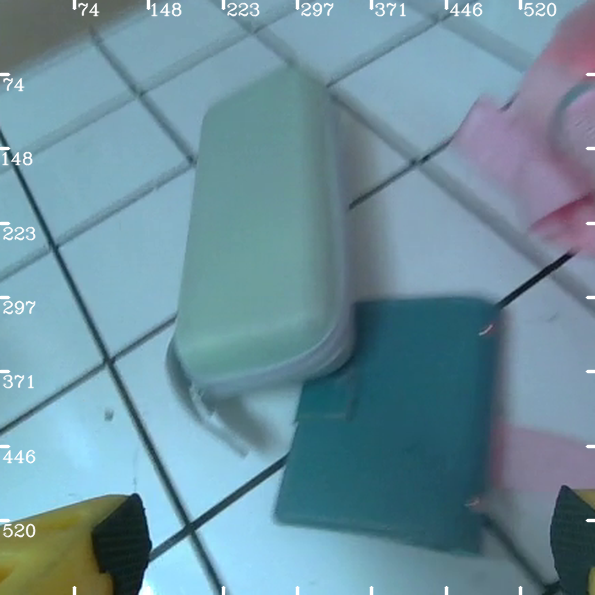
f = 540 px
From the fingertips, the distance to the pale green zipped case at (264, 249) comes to 0.16 meters.
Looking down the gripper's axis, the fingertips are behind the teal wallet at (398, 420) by 0.11 meters.
